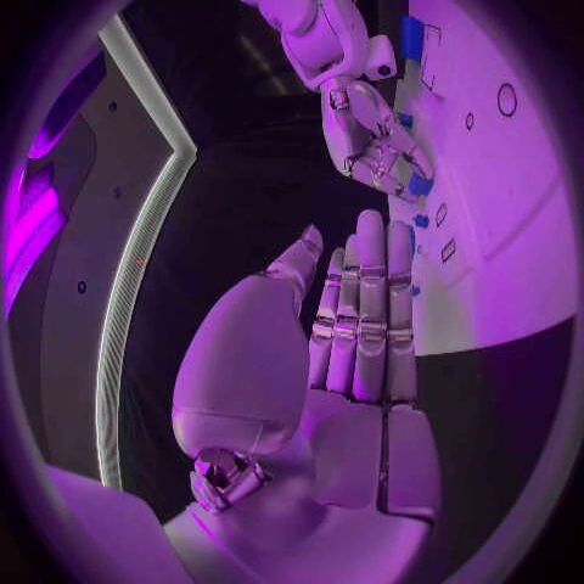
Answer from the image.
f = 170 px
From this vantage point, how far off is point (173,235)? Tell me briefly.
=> The depth is 946mm.
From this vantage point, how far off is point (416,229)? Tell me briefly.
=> The depth is 212mm.
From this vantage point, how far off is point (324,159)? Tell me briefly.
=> The depth is 821mm.
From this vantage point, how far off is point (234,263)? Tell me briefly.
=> The depth is 757mm.
